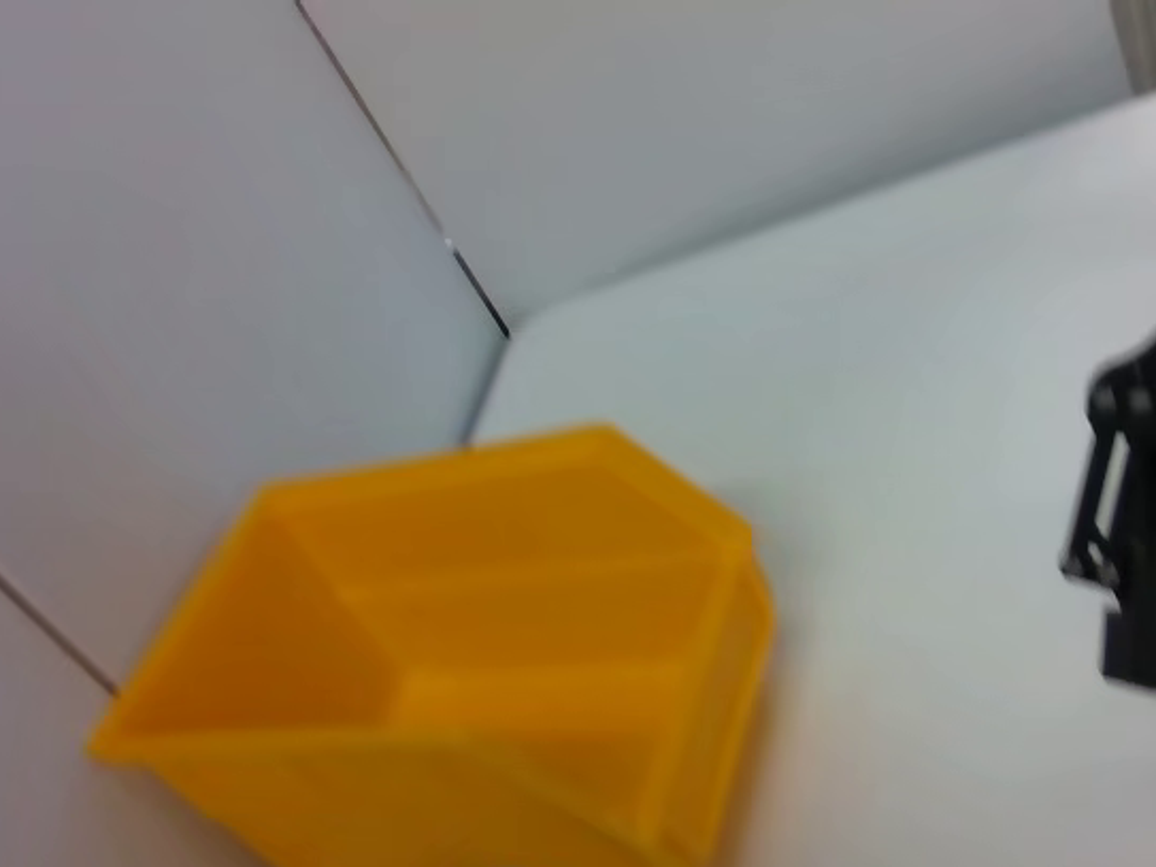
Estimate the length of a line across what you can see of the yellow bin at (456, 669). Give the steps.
Real size ≈ 23.7 cm
Edges: (151, 648), (760, 673)
Size in pixels = sqrt((760 - 151)^2 + (673 - 648)^2) = 610 px
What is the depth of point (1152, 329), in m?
0.555
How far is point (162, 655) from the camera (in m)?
0.507
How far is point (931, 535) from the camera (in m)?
0.532
